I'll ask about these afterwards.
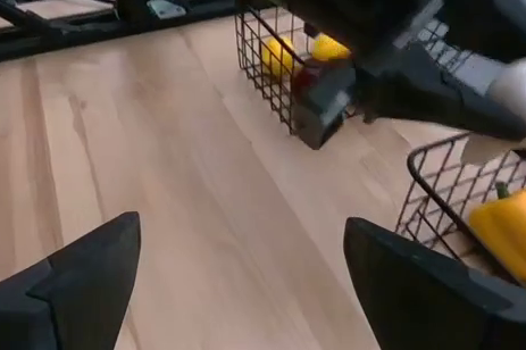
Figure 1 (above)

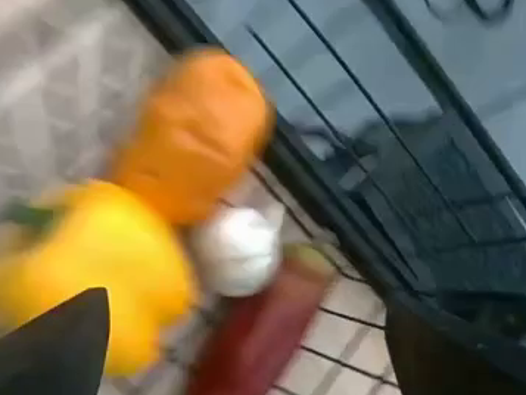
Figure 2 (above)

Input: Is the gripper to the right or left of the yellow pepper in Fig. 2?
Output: right
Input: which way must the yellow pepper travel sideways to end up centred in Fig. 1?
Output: left
